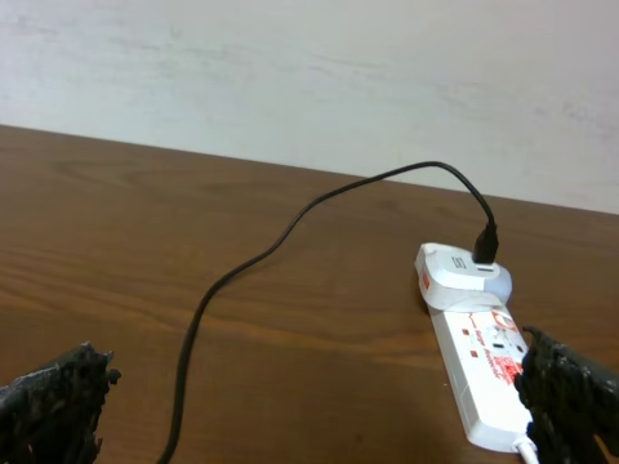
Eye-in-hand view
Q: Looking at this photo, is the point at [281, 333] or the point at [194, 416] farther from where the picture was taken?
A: point at [281, 333]
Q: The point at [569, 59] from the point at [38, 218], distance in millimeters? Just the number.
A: 655
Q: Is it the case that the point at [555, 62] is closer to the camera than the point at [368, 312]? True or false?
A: false
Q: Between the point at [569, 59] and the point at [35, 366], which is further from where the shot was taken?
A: point at [569, 59]
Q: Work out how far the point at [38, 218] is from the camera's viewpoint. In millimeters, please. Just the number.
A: 420
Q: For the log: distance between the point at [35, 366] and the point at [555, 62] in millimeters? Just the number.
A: 643
